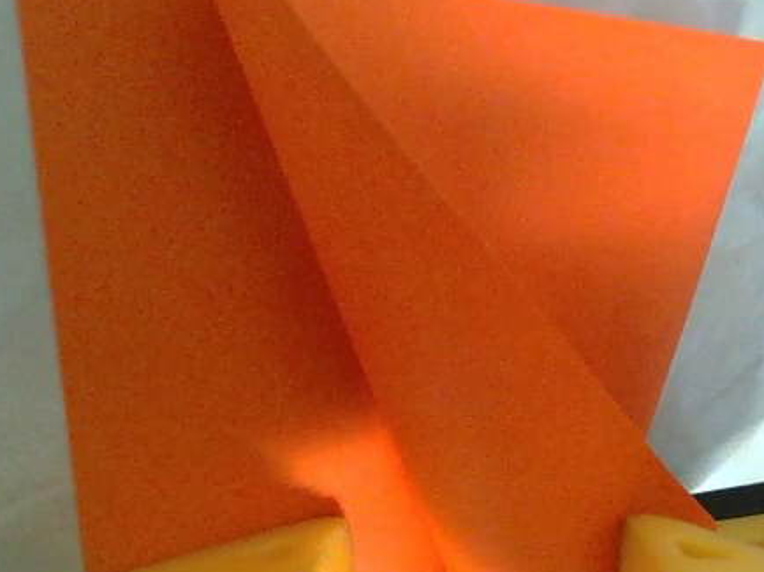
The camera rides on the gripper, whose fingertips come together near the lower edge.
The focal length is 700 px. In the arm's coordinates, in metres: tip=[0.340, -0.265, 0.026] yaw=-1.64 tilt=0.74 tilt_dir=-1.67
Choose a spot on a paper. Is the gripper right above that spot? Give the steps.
Paper: at (449, 271)
Spot straight below the gripper: (480, 547)
Error right in the picture ~ -0.008 m
Error up in the picture ~ 0.046 m
Picture right, in the arm's axes = (cos(yaw), sin(yaw)) = (cos(-1.64), sin(-1.64)) = (-0.069, -0.998)
Picture up, in the arm's axes = (-sin(yaw), cos(yaw)) = (0.998, -0.069)
Move = error right * picture right + error up * picture up = -0.008 * (-0.069, -0.998) + 0.046 * (0.998, -0.069) = (0.046, 0.005) m
Goal = tip + move = (0.340, -0.265) + (0.046, 0.005) = (0.386, -0.260) m
Distance to move = sqrt(0.046**2 + 0.005**2) = 0.046 m
Lined up (within 0.02 m)? 0.046 >= 0.02, so no
